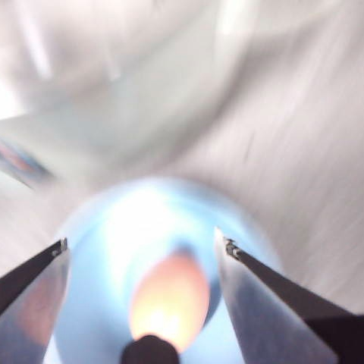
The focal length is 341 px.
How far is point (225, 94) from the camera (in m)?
0.221
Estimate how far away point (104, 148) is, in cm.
22.3
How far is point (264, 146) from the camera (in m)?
0.217
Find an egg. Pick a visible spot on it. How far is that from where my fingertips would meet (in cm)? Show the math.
Where the fingertips would meet: pixel (144, 247), depth ≈ 13.4 cm
Egg: pixel (169, 299), depth ≈ 17.7 cm
Ahead = object depth - fingertip depth = 17.7 - 13.4 = 4.3 cm
Right of the fingertips ≈ 1.3 cm
Down from the fingertips ≈ 3.6 cm
Total distance = √(ahead² + right² + down²) = √(4.3² + 1.3² + 3.6²) = 5.8 cm
